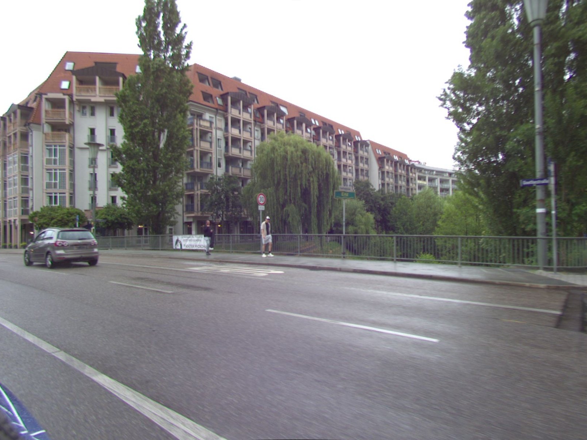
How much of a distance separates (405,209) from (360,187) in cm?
921

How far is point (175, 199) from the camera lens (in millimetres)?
35192

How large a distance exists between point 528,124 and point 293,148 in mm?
32947

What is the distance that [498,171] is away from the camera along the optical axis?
52.3 ft

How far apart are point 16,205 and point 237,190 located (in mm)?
29765

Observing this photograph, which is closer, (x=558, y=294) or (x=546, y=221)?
(x=558, y=294)

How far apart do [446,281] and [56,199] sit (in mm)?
49473

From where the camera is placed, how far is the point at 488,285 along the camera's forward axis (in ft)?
30.7

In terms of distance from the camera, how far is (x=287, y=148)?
44.4 metres

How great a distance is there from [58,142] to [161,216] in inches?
741

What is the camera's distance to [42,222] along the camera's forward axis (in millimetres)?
39152

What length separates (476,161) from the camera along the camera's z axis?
51.0 feet

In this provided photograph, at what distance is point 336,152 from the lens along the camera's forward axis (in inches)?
2995

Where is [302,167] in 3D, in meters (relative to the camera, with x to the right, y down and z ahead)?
(1.07, -6.27, 44.56)

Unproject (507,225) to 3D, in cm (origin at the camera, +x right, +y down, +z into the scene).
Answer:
(914, 24, 1552)

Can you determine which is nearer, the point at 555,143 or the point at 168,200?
the point at 555,143

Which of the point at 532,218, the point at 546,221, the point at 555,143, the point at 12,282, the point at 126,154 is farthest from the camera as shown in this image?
the point at 126,154

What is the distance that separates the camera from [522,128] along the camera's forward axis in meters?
13.4

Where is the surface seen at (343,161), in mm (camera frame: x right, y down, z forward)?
(10268, -11759, 75479)

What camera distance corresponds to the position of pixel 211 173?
161 ft

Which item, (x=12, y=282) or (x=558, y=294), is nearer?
(x=558, y=294)

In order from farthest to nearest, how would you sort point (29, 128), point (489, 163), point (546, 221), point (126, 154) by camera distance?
point (29, 128) → point (126, 154) → point (489, 163) → point (546, 221)

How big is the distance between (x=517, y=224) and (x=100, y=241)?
17.2m
